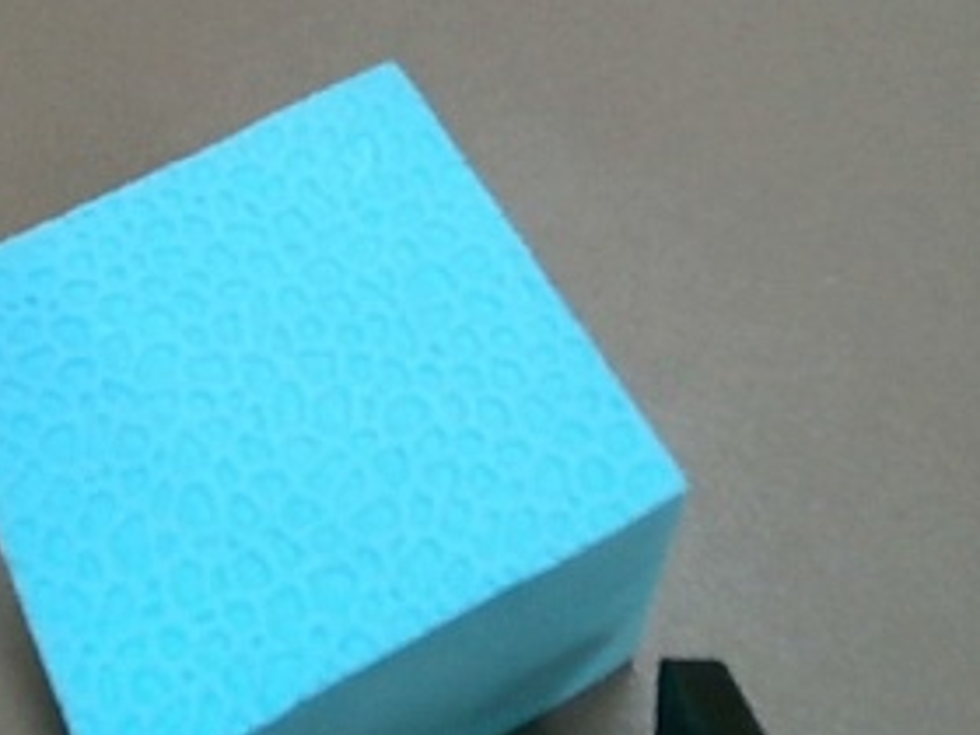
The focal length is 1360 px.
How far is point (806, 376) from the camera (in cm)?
19.5
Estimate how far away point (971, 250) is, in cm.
20.4
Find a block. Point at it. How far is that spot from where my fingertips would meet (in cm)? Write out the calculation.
Where the fingertips would meet: at (269, 687), depth ≈ 16.4 cm
Block: at (330, 502), depth ≈ 12.5 cm
Forward = object depth − fingertip depth = 12.5 − 16.4 = -3.9 cm
Right of the fingertips ≈ 0.8 cm
Down from the fingertips ≈ -3.1 cm
Straight-line distance = √(forward² + right² + down²) = √((-3.9)² + 0.8² + (-3.1)²) = 5.0 cm
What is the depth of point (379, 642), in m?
0.12
